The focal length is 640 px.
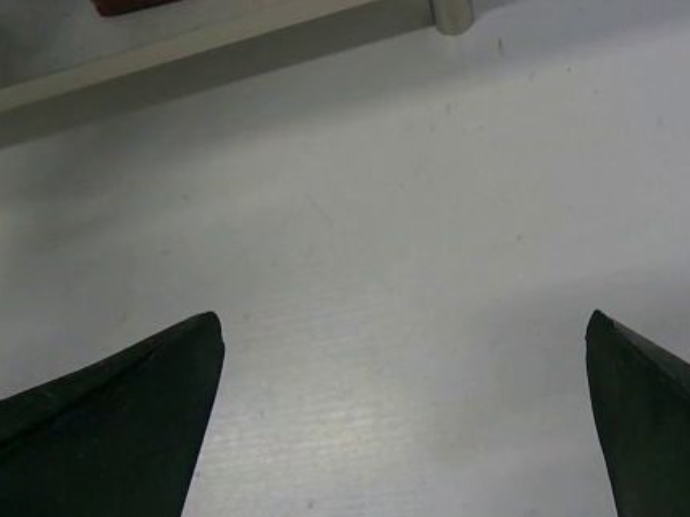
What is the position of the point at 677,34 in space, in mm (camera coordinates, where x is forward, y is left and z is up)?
(329, -184, 124)

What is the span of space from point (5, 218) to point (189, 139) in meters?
0.13

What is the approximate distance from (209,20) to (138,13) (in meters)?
0.04

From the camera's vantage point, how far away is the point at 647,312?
0.922 feet

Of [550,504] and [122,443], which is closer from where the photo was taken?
[122,443]

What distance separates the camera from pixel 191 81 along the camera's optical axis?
42.0 centimetres

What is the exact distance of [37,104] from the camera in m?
0.45

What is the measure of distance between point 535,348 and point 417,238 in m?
0.08

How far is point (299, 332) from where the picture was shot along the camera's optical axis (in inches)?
13.04

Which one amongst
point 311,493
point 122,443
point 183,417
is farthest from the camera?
point 311,493

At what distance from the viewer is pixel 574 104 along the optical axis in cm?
33.2

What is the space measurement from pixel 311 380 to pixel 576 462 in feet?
0.43

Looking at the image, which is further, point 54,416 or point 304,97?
point 304,97

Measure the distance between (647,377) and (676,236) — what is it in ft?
0.71

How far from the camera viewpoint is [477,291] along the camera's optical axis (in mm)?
310

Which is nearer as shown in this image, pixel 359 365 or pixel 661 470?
pixel 661 470

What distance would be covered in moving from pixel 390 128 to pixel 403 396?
15.2 cm

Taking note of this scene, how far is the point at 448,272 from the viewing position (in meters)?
0.32

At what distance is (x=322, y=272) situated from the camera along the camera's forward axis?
1.116ft

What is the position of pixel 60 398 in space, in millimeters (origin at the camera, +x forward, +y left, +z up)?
(98, 41, -20)

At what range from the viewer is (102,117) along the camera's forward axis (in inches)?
16.93

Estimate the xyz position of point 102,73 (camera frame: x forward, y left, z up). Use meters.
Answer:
(0.365, 0.132, 0.102)

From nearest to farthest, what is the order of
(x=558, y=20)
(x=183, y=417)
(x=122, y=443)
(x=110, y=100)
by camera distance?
(x=122, y=443) < (x=183, y=417) < (x=558, y=20) < (x=110, y=100)
